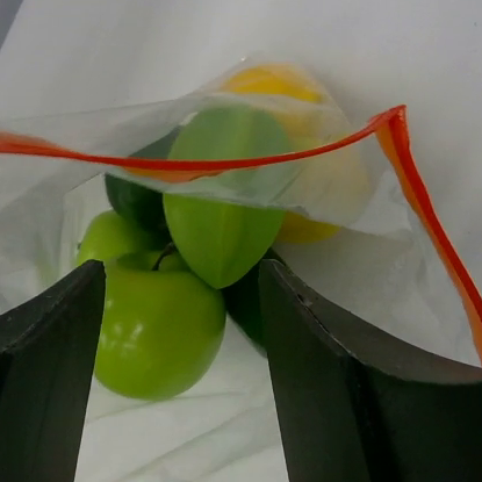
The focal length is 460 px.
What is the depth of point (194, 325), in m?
0.220
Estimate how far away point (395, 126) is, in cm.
27.4
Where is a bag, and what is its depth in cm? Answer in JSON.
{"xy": [361, 235], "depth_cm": 27.9}
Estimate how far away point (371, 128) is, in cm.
27.2
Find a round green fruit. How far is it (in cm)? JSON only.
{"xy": [163, 318], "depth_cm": 21.3}
